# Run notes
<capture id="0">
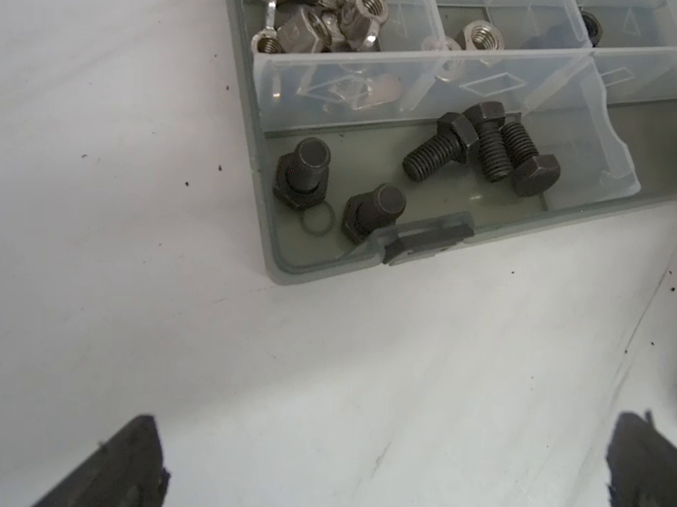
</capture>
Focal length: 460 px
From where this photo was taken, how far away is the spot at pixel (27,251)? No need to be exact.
7 inches
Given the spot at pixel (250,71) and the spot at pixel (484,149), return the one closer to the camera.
the spot at pixel (250,71)
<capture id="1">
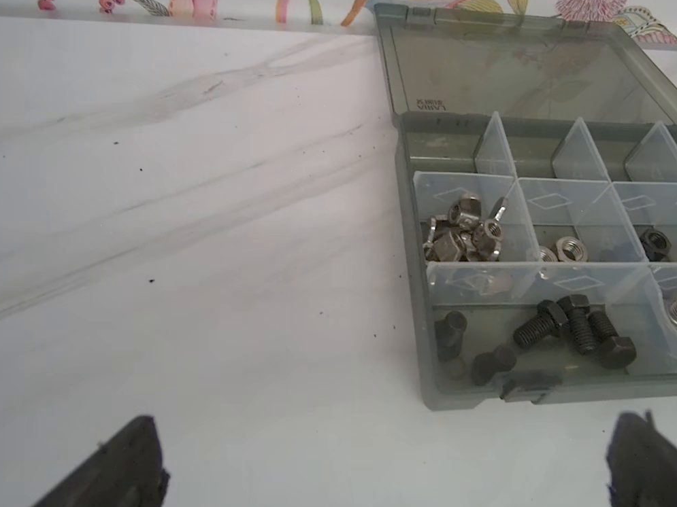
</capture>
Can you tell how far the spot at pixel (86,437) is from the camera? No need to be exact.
11 inches
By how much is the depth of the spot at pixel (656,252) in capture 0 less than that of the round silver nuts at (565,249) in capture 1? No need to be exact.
4 inches
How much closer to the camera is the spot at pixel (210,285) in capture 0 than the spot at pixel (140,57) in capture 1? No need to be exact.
9 inches
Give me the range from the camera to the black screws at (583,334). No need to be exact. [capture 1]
12 inches
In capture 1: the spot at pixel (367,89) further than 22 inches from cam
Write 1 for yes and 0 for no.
0
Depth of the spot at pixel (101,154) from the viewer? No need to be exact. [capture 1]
14 inches
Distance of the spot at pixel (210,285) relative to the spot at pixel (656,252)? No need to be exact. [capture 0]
9 inches
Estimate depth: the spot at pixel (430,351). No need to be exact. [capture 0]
8 inches
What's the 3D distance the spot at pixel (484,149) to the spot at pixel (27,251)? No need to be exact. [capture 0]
7 inches
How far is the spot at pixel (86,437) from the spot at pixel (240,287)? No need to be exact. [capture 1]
4 inches
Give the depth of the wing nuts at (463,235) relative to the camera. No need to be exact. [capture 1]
13 inches
